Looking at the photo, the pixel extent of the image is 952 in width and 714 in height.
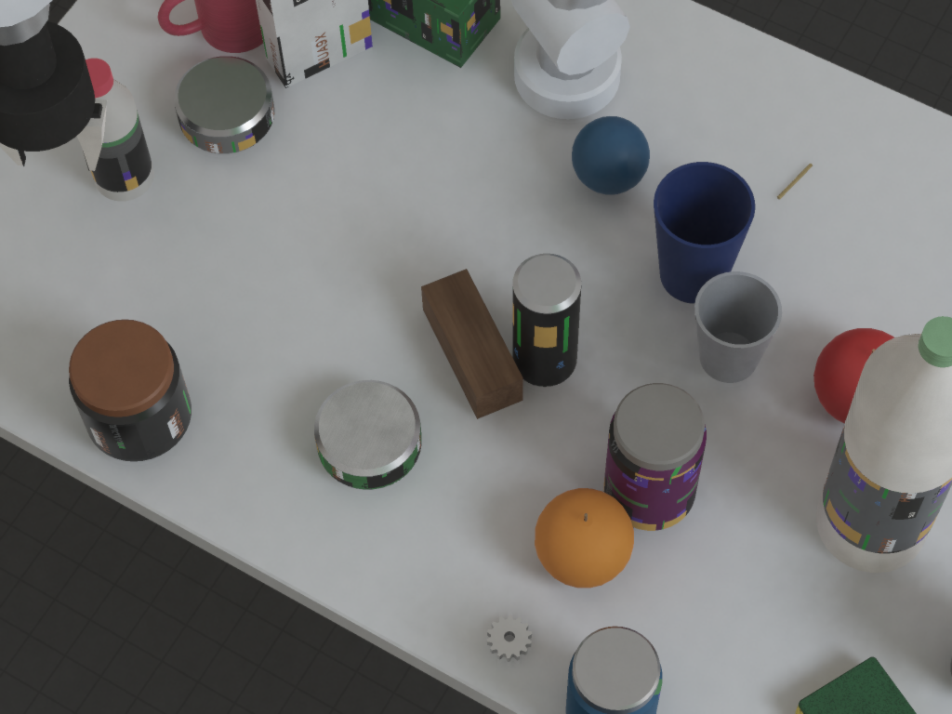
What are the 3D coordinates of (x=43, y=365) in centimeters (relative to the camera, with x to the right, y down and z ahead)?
(-35.9, 0.7, 169.5)

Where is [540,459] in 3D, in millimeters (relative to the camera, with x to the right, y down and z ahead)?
(52, 83, 1648)

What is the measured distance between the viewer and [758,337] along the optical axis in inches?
65.84

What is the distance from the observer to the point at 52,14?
2.724 m

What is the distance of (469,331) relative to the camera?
5.438 ft

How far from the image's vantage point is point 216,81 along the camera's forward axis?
5.846 ft

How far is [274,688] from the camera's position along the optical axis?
2.287 m

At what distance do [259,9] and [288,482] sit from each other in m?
0.418

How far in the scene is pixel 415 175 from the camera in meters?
1.775

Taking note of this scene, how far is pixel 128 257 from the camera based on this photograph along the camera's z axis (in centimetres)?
174.1

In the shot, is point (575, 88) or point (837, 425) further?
point (575, 88)

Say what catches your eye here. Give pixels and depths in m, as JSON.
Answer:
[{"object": "ball", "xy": [610, 155], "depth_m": 1.708}, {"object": "bottle", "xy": [122, 139], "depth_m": 1.691}]

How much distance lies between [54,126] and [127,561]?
1.021 metres

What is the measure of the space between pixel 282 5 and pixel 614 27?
0.918ft

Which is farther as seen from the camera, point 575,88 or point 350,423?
point 575,88

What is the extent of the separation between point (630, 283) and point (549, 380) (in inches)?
4.82

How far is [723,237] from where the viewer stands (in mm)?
1703
